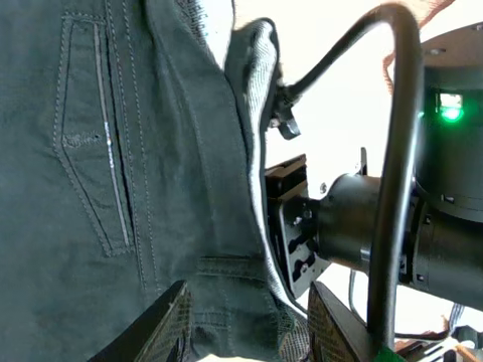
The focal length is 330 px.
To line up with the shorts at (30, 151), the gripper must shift left.
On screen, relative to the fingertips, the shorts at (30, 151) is higher.
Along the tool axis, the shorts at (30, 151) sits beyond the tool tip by 12.7 centimeters.
